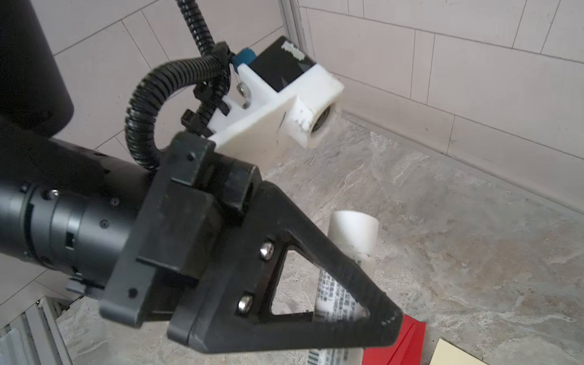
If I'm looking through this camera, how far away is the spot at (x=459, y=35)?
48.5 cm.
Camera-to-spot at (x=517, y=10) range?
41.0 cm.
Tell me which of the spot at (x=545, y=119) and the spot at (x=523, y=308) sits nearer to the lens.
The spot at (x=523, y=308).
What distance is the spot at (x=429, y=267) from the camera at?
44.1 cm.
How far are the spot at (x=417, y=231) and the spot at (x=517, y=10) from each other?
31.8 cm.
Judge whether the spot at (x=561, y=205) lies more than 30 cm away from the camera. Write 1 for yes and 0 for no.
1
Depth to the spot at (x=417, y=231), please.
48.9 cm.
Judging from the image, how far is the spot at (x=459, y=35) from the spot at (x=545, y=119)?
18.2 cm.
